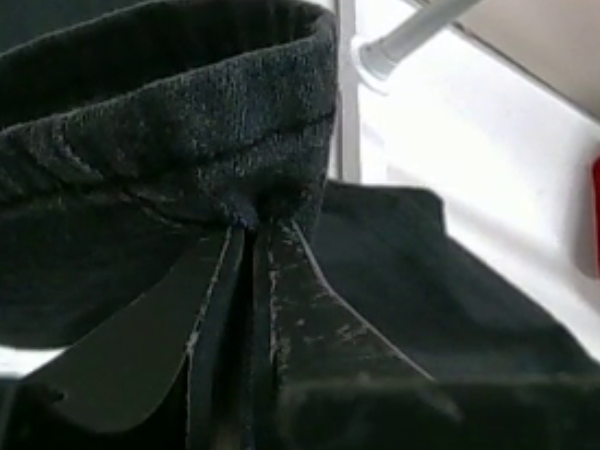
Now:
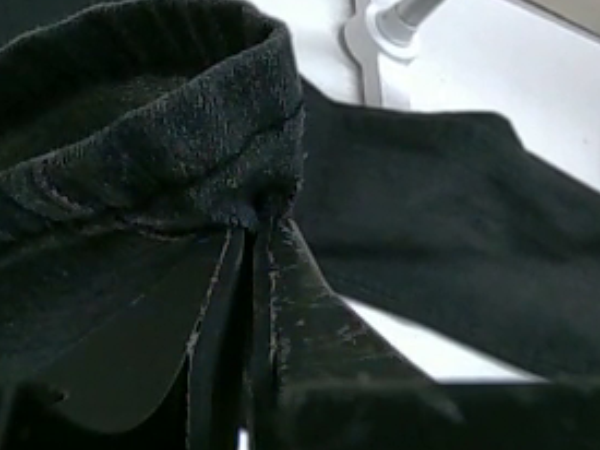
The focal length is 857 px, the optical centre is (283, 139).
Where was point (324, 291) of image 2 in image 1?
on the gripper
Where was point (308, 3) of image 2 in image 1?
hidden
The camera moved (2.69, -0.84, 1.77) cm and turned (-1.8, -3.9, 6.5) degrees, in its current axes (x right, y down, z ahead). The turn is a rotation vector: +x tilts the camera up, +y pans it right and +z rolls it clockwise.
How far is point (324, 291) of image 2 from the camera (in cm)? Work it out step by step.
Same point in image 1: it moves with the camera, so can't triangulate
Depth by eye: about 10.6 cm
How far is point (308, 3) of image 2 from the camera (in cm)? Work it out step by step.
Same point in image 1: hidden, so can't triangulate
Depth by eye: about 68.6 cm
